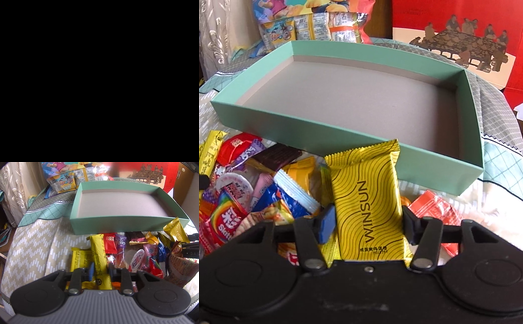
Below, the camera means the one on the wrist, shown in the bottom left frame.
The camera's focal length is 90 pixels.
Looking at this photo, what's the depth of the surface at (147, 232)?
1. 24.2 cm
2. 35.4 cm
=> 1.
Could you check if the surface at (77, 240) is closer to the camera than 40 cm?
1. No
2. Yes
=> 2.
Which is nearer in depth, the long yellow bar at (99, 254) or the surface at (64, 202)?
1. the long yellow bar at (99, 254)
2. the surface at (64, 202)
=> 1.
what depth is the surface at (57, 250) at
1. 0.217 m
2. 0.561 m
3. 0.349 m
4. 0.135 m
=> 1.
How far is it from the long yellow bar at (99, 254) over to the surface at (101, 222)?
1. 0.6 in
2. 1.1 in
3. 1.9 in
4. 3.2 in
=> 4.
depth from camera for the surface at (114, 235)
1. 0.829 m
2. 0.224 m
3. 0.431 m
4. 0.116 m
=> 2.
